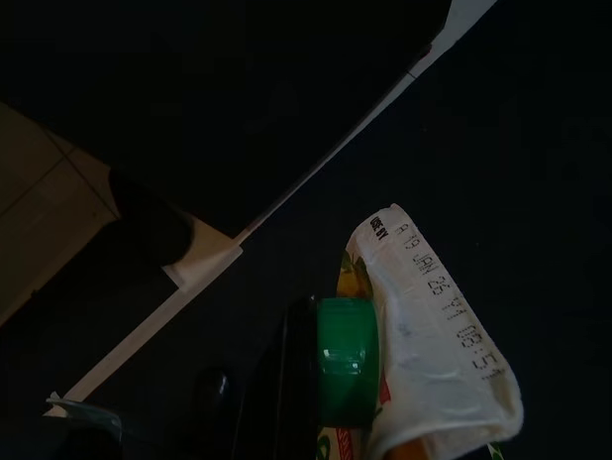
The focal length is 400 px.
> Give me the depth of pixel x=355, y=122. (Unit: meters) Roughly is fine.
Approximately 0.67 m.
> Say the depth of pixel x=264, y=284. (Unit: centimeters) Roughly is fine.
Approximately 67 cm.
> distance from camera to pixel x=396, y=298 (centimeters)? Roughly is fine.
Approximately 9 cm.
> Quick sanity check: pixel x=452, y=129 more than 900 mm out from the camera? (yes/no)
No.
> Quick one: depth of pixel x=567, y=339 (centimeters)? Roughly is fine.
Approximately 58 cm.
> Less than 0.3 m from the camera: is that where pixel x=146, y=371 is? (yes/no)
No.
